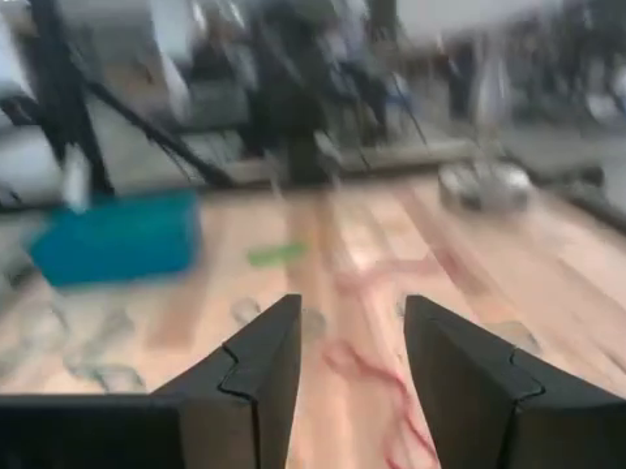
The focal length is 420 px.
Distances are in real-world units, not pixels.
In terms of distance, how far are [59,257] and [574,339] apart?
20.60 inches

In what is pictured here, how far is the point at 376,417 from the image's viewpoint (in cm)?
30.2

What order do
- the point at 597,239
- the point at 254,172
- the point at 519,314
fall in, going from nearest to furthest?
1. the point at 519,314
2. the point at 597,239
3. the point at 254,172

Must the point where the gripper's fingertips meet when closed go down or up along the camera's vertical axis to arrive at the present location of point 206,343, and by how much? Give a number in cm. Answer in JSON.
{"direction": "down", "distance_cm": 8.1}

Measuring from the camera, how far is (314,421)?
0.995 feet

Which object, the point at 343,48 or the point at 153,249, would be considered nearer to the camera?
the point at 153,249

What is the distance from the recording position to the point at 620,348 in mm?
341

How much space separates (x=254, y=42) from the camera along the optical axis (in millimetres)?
545

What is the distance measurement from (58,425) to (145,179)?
0.871m

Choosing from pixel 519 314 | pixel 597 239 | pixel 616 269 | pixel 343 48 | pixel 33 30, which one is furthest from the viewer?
pixel 33 30

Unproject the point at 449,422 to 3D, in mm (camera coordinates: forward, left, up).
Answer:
(80, -26, -36)

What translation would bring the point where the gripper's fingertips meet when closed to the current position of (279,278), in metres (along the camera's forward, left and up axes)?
(0.375, 0.049, -0.030)

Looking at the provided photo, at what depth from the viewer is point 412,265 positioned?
1.598 feet

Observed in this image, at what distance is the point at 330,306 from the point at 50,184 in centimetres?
65.1

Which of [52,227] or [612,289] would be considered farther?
[52,227]

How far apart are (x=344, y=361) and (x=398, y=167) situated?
0.489 m

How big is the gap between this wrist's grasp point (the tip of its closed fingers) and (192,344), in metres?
0.317

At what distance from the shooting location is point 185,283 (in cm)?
49.1

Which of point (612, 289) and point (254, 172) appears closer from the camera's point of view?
point (612, 289)

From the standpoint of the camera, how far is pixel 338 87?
1.921ft

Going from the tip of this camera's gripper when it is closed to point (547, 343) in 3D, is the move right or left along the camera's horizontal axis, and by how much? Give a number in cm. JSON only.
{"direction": "right", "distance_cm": 18.6}

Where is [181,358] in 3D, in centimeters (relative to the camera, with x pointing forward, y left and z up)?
(37.3, 11.5, -10.9)

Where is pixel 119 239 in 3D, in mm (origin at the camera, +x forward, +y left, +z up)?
(471, 215, -5)

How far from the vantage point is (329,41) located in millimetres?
556

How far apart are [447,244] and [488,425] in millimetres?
481

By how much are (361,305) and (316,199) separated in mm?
307

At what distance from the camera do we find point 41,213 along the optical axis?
74.2 centimetres
